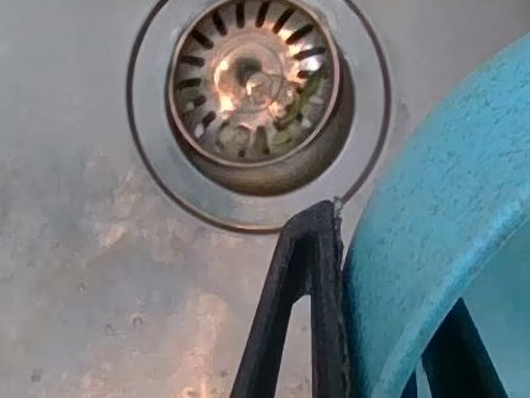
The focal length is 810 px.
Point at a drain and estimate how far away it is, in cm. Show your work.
Location: (256, 55)
Edge pixels: (137, 144), (373, 40)
Size in the image = sqrt((373 - 137)**2 + (144 - 40)**2) = 258 px
Real size ~ 11.4 cm
Depth = focal length * real size / size in the image = 810 * 11.4 / 258 = 35.8 cm
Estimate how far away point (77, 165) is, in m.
0.327
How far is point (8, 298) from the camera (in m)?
0.323
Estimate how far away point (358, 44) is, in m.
0.356
